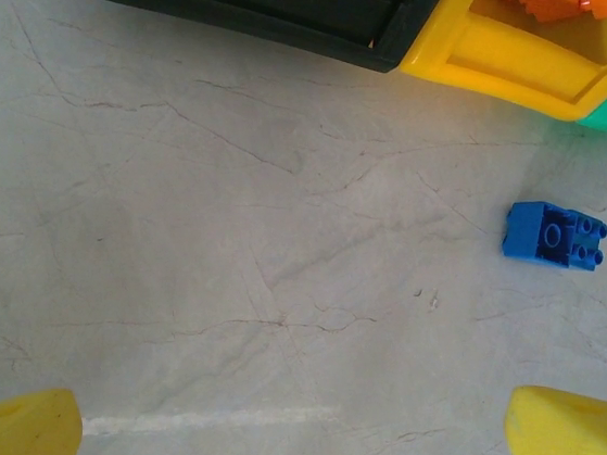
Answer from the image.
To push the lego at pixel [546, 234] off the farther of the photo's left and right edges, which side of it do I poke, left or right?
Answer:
Right
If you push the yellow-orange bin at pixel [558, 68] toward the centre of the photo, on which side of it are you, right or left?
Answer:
Right
